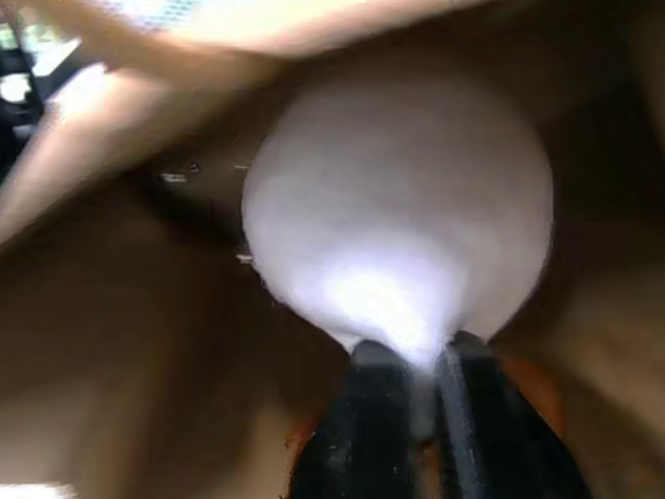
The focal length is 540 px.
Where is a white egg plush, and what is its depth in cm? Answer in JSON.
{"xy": [398, 212], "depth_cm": 8.1}
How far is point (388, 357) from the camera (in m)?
0.078
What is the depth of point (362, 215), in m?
0.082
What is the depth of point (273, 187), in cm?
9.2
